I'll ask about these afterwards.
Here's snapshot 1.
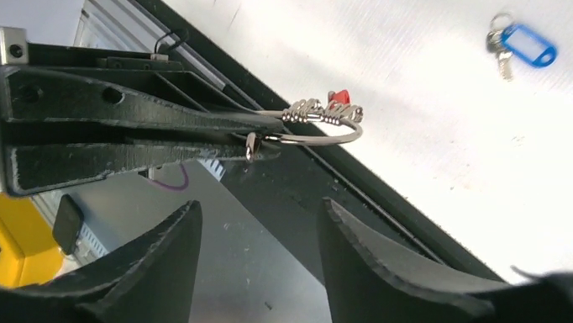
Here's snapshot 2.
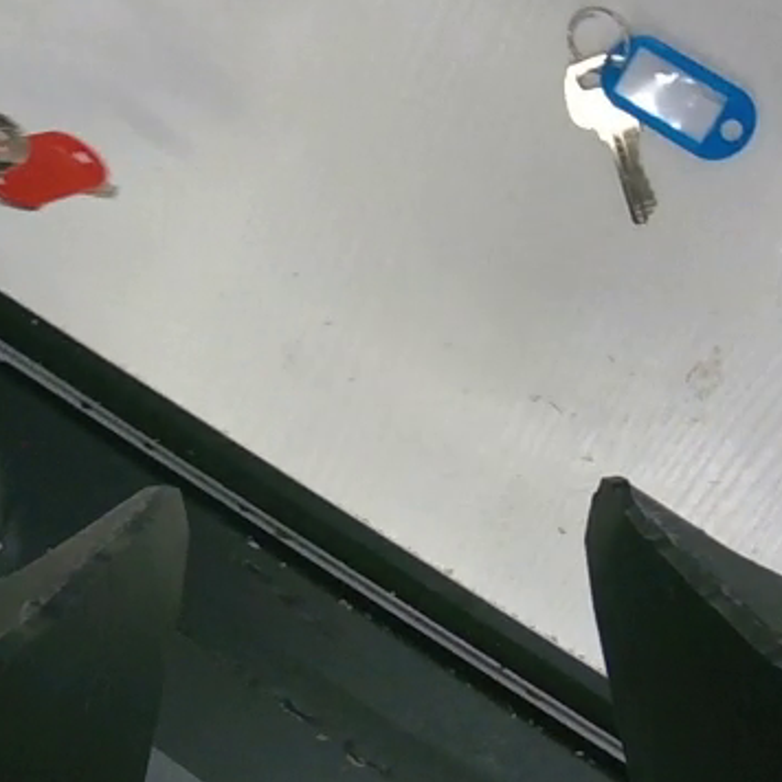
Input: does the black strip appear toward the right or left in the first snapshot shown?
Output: right
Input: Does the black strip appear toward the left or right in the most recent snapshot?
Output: left
